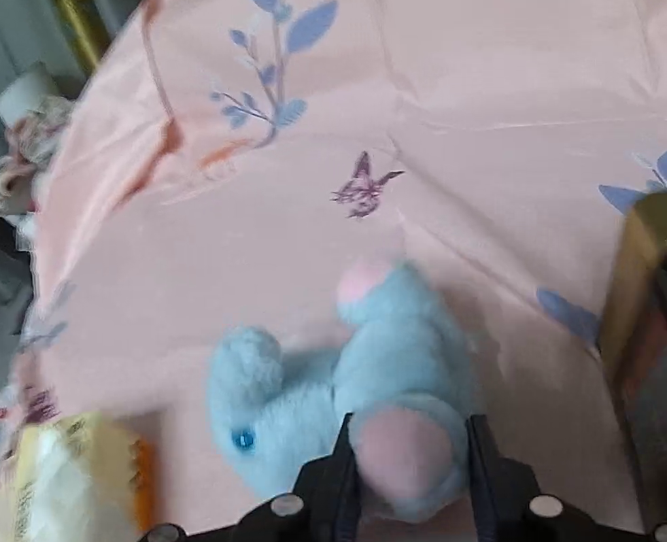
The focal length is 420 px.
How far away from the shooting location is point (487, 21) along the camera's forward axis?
0.329 meters

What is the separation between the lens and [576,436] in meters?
0.137

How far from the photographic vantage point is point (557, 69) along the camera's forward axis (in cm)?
31.7

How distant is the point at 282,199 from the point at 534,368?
22.3 centimetres

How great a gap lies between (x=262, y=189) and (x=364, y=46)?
18.0 centimetres

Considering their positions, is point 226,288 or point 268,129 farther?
point 268,129

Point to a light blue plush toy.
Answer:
(350, 395)

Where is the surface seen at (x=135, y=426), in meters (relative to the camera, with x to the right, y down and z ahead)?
(-0.127, 0.089, 0.226)

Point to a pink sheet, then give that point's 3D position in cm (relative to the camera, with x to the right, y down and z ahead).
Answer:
(486, 82), at (13.2, -17.9, 34.2)

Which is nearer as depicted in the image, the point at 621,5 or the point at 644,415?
the point at 644,415

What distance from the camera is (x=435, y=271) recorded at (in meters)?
0.221

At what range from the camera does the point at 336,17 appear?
37.3cm

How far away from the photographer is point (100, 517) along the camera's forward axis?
0.156m

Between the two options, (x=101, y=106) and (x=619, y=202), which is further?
(x=101, y=106)

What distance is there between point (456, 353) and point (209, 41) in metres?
0.455

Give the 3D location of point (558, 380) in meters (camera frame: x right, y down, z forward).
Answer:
(0.096, 0.046, 0.156)

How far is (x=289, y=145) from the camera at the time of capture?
37.5 cm

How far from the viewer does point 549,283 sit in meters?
0.186

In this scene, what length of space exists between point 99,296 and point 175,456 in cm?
19.7
